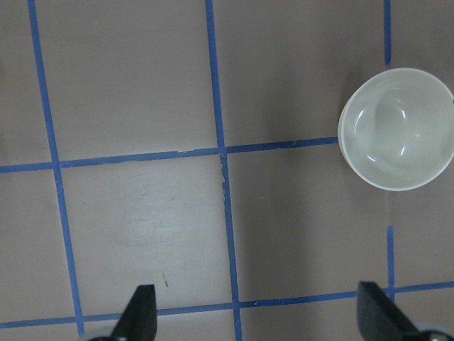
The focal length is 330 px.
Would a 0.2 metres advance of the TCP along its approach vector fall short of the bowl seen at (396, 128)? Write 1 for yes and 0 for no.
1
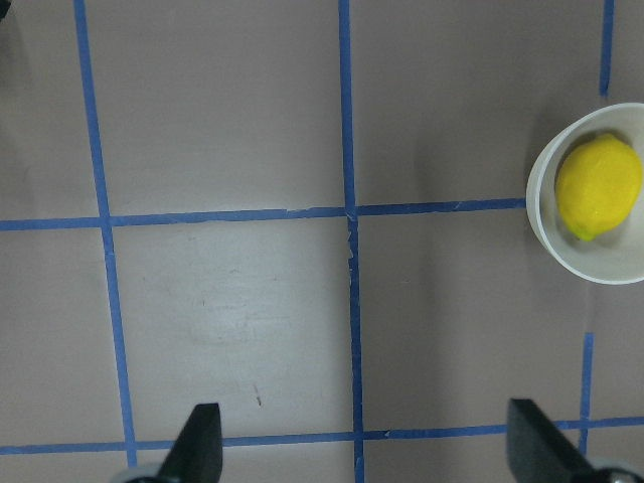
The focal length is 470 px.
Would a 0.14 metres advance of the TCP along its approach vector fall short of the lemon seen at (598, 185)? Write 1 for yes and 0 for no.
1
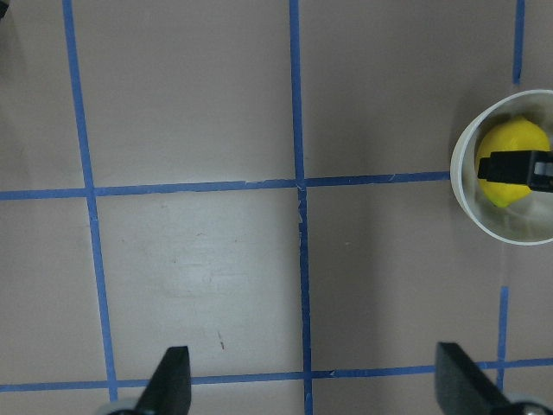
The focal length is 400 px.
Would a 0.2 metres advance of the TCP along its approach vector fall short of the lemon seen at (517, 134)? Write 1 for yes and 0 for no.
1
